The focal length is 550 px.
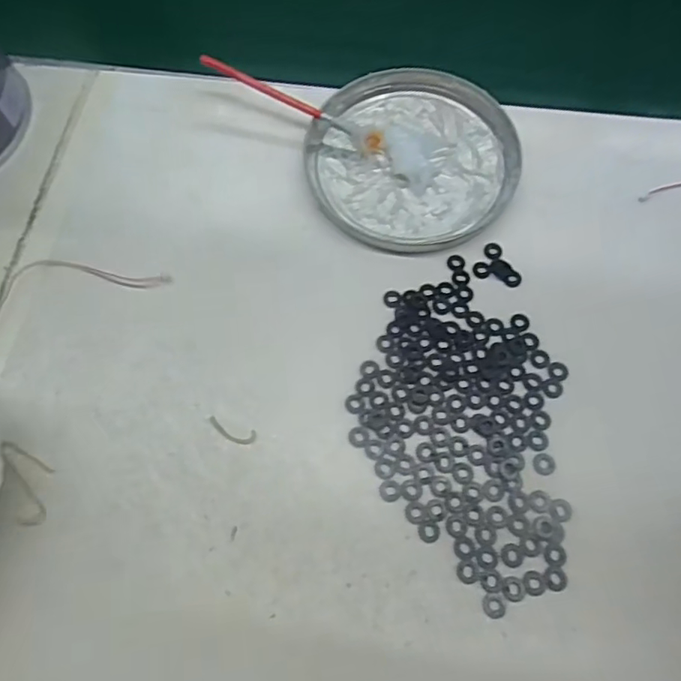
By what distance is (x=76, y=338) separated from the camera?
30.7 cm

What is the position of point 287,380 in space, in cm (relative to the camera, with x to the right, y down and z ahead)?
(-2.8, 2.2, 29.6)

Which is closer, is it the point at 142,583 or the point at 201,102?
the point at 142,583

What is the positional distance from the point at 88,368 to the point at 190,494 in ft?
0.30

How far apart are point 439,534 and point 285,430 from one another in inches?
3.61

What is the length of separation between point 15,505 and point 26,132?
9.43 inches

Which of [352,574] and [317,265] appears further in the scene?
[317,265]

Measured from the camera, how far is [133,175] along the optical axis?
1.141ft

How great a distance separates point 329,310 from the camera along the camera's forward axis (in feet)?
1.01

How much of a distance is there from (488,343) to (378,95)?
0.617ft

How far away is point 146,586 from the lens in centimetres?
25.9

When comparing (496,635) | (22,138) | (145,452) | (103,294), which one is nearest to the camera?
(496,635)

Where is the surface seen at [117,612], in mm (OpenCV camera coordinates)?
(-104, 126, 255)

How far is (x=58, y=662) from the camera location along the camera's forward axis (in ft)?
0.81

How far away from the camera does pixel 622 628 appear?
0.24m

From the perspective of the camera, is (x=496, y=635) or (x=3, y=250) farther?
(x=3, y=250)

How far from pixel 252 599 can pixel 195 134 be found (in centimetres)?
27.6

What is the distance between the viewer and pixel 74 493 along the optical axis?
27.5 cm

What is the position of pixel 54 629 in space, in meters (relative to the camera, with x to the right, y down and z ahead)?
(-0.131, 0.132, 0.251)

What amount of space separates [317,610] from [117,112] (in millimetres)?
328

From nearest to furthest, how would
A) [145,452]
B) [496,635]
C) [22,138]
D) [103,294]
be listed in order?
[496,635]
[145,452]
[103,294]
[22,138]

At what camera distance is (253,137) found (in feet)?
1.14

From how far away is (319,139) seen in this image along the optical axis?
352 mm
